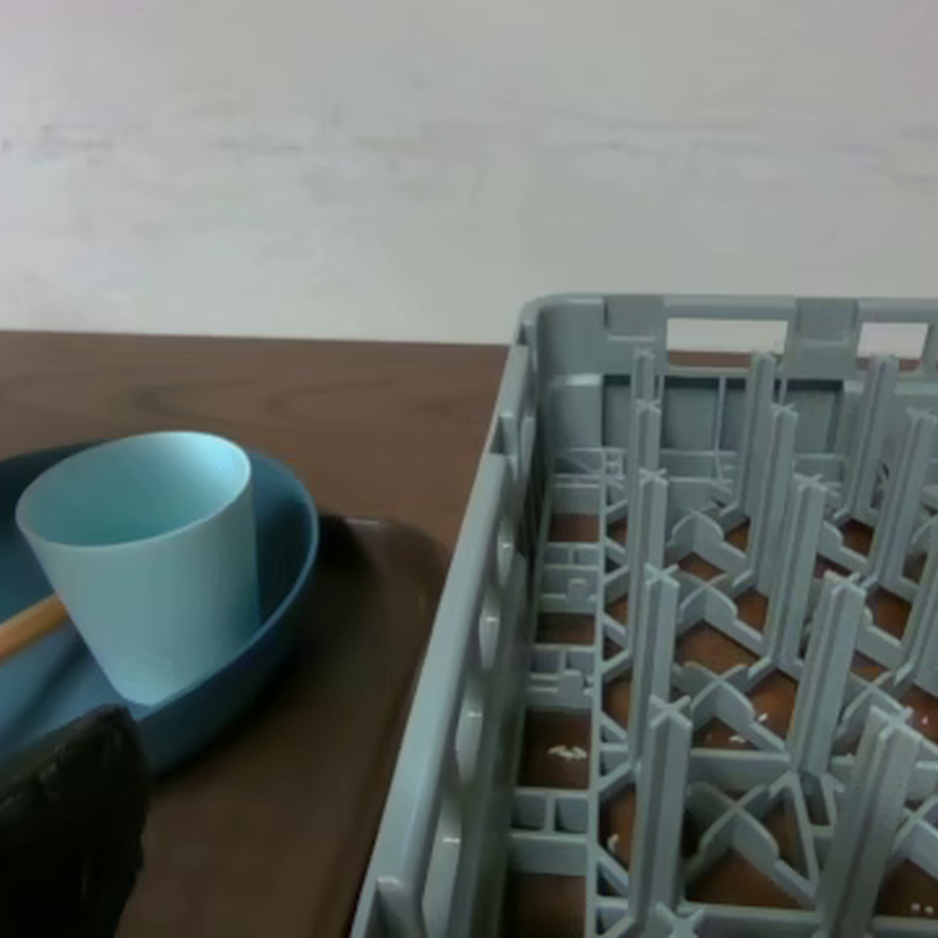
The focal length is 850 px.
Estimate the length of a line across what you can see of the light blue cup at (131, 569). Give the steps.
Real size ≈ 6.7 cm
Opposite edges: (66, 606), (250, 504)
Apparent size = sqrt((250 - 66)^2 + (606 - 504)^2) = 210 px
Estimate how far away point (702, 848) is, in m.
0.249
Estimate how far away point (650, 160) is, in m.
0.545
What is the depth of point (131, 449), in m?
0.316
